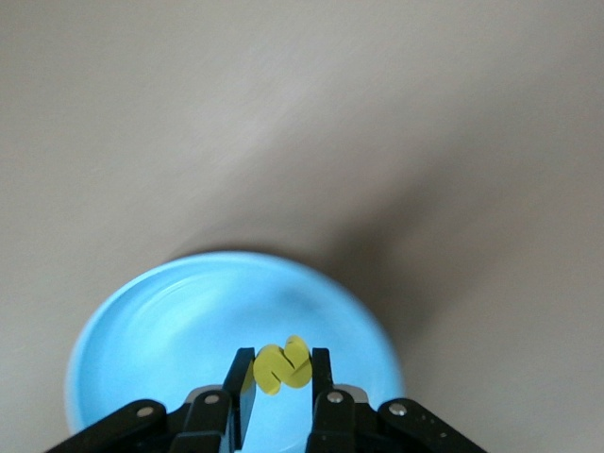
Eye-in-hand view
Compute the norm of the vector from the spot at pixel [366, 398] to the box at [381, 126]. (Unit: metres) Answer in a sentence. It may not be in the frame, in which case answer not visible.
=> not visible
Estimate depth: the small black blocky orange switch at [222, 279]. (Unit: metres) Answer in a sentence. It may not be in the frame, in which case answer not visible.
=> not visible
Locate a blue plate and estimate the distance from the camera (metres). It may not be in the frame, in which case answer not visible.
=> [152, 326], 0.228 m
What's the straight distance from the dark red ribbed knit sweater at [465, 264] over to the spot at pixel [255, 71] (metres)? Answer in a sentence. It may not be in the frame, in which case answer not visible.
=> not visible
